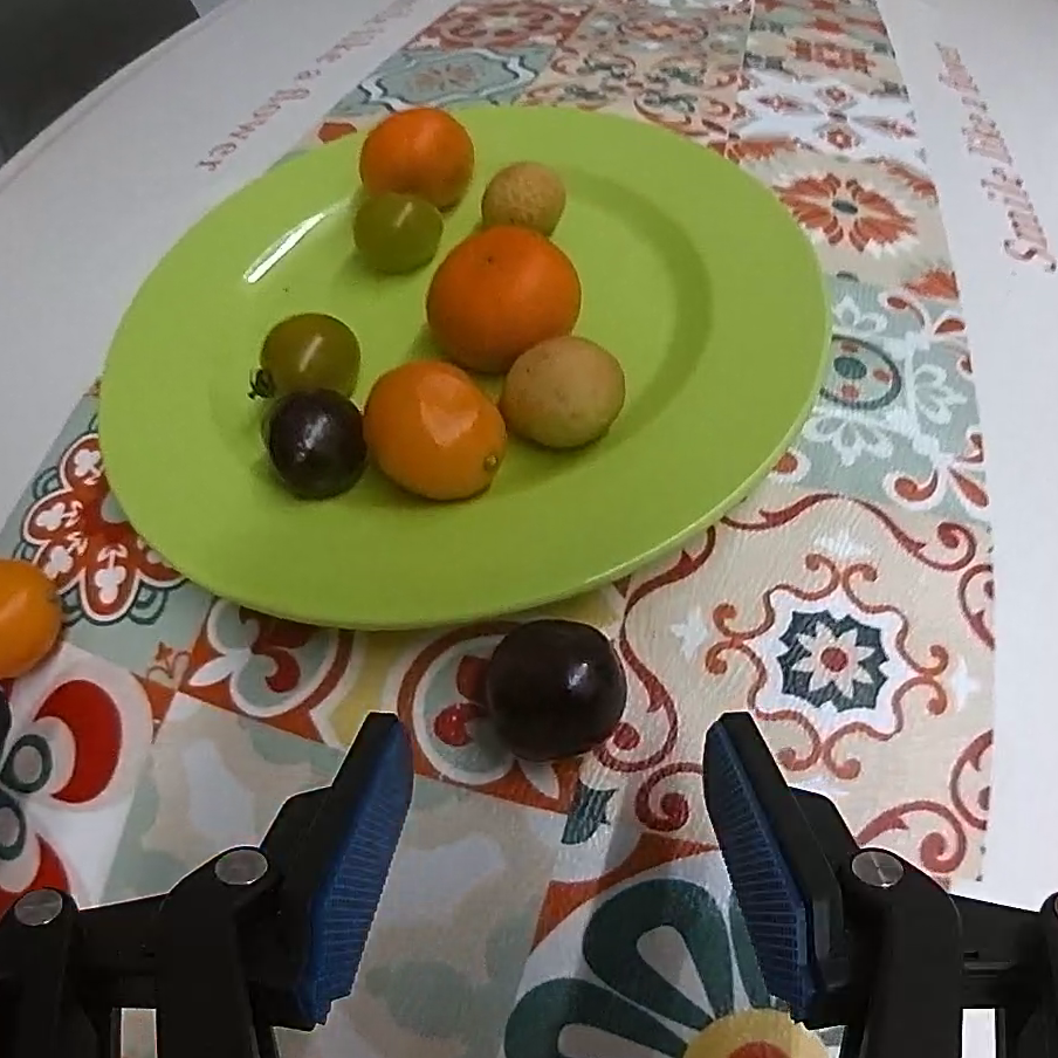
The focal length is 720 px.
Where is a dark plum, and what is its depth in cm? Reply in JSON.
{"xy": [554, 687], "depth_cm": 13.5}
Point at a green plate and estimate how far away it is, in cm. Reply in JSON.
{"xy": [725, 313], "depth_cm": 19.4}
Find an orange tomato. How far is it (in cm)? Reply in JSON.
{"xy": [2, 618], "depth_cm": 14.7}
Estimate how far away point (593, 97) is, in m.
0.30
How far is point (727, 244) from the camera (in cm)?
20.8
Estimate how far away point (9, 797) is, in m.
0.14
